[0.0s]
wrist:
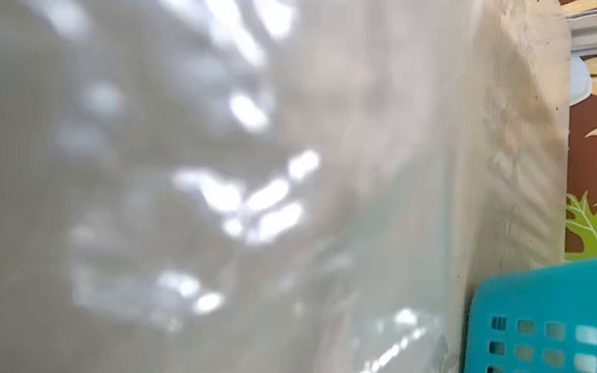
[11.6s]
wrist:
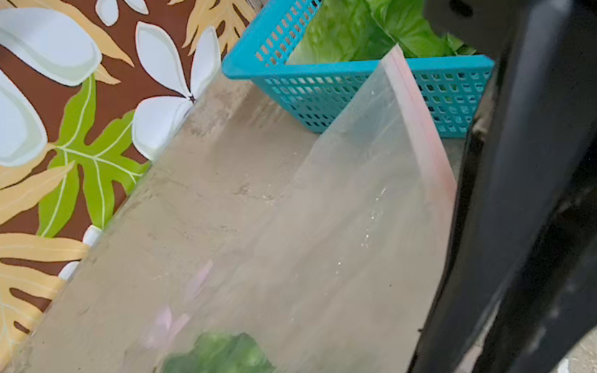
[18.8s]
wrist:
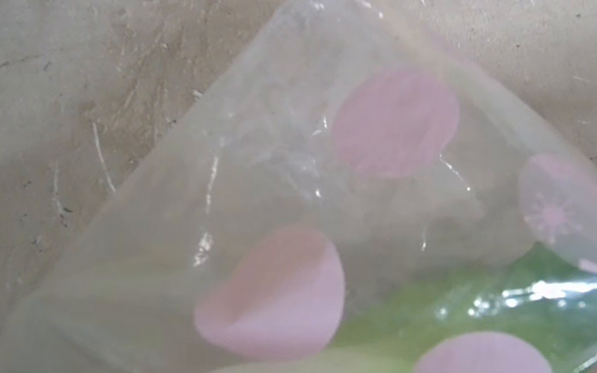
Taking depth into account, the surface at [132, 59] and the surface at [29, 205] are six centimetres apart.
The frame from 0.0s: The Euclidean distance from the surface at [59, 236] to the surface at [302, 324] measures seven centimetres.
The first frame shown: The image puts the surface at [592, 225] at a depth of forty-eight centimetres.
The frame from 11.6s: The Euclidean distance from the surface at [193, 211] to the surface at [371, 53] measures twenty-seven centimetres.
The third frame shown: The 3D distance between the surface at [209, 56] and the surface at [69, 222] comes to seven centimetres.
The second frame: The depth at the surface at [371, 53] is forty centimetres.
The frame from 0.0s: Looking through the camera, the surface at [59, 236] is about nine centimetres away.
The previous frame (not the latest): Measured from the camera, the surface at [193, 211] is fifty-seven centimetres away.
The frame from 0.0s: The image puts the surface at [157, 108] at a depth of eleven centimetres.
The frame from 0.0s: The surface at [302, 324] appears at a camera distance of fourteen centimetres.
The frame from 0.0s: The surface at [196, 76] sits twelve centimetres from the camera.
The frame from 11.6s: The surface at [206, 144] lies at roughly sixty-five centimetres from the camera.
